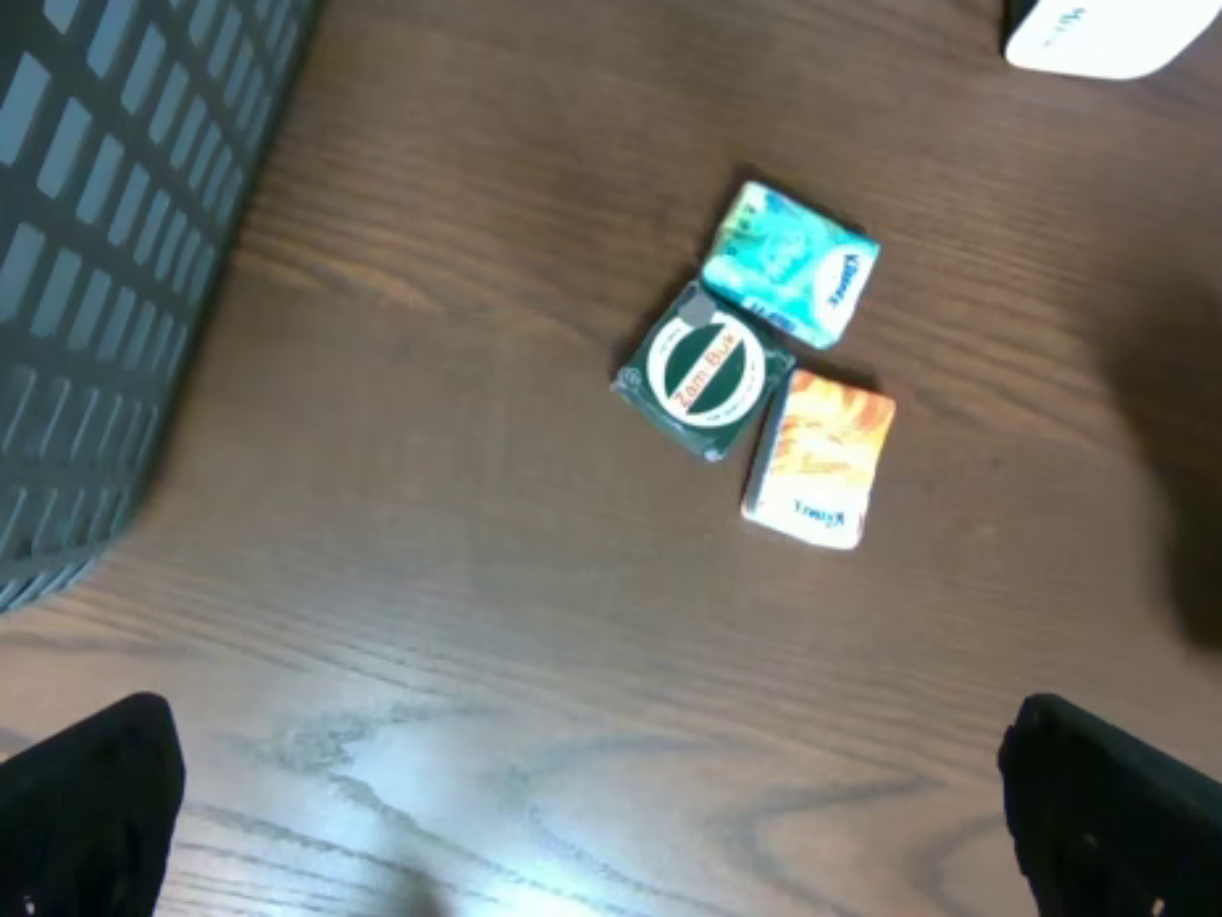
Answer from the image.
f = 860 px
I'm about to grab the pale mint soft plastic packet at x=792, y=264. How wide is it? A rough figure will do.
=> 72 mm.
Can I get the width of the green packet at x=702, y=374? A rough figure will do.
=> 63 mm.
